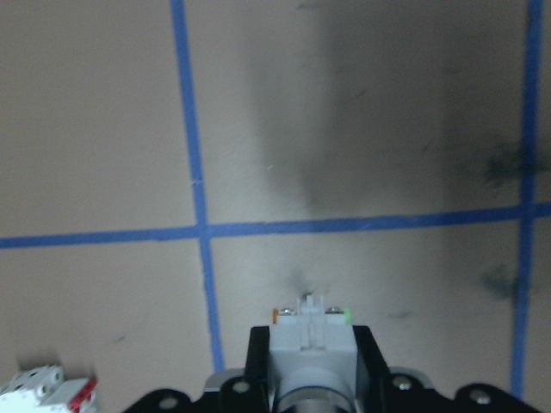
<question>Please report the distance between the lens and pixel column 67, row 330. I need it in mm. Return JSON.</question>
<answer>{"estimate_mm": 352}</answer>
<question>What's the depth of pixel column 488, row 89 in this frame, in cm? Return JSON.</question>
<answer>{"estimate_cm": 27.5}</answer>
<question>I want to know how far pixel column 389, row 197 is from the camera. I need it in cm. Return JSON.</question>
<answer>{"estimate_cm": 29.8}</answer>
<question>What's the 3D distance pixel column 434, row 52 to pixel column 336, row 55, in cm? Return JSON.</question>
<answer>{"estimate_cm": 6.7}</answer>
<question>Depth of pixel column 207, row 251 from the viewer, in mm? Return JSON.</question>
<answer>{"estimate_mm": 322}</answer>
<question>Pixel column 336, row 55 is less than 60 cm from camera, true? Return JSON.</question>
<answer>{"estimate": true}</answer>
